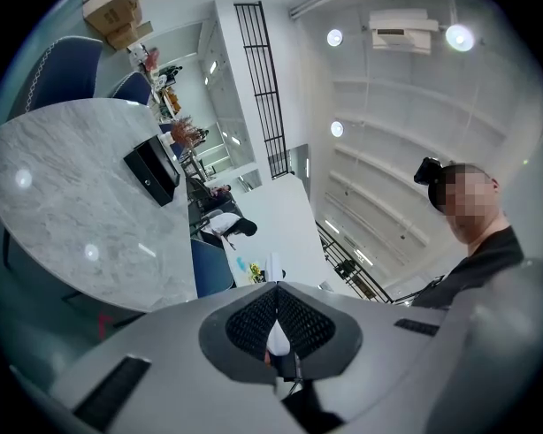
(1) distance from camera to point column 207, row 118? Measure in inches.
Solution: Approx. 171.6 in.
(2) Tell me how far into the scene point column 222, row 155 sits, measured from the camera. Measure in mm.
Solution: Approx. 5485 mm.
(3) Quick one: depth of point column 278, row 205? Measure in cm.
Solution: Approx. 388.7 cm.
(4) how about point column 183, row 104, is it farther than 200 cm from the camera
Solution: Yep.
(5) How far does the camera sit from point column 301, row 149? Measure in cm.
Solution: Approx. 505.0 cm.
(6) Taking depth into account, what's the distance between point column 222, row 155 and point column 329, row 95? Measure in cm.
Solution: Approx. 492.4 cm.
